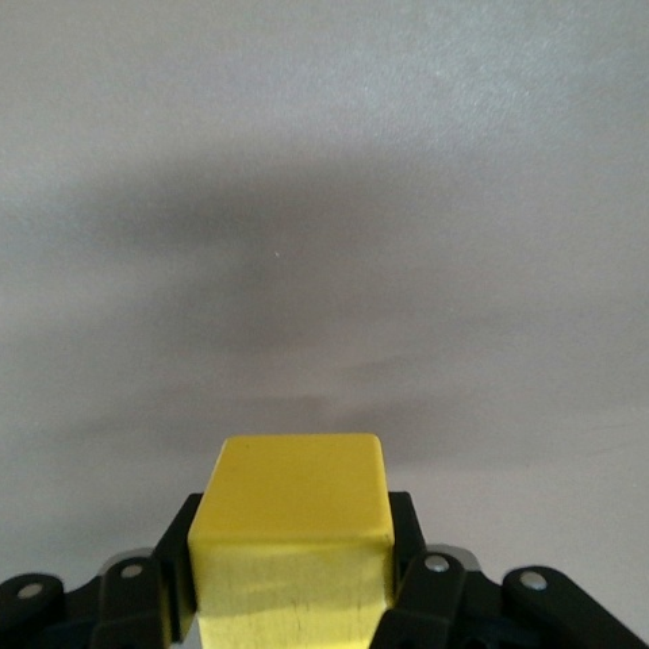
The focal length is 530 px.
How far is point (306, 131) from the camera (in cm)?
18.3
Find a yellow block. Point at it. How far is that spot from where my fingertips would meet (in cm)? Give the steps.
Where the fingertips would meet: pixel (298, 517), depth ~ 16.4 cm
Yellow block: pixel (292, 527), depth ~ 12.6 cm
Forward = object depth - fingertip depth = 12.6 - 16.4 = -3.8 cm
Right of the fingertips ~ 0.1 cm
Down from the fingertips ~ -1.1 cm
Straight-line distance = sqrt(forward**2 + right**2 + down**2) = sqrt((-3.8)**2 + 0.1**2 + (-1.1)**2) = 4.0 cm
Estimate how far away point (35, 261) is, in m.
0.201
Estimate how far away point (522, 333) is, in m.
0.204
